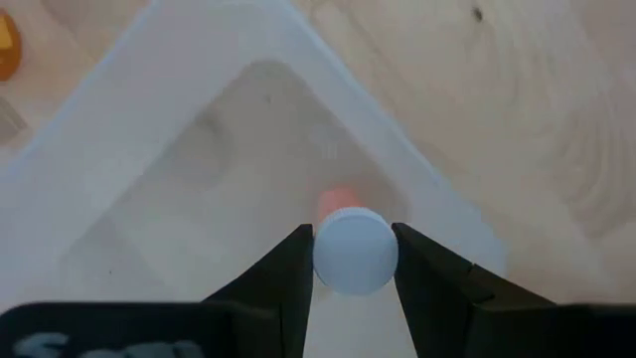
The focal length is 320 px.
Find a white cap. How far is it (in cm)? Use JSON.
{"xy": [356, 243], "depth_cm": 9.8}
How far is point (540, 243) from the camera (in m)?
0.160
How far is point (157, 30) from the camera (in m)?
0.146
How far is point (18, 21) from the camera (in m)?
0.146
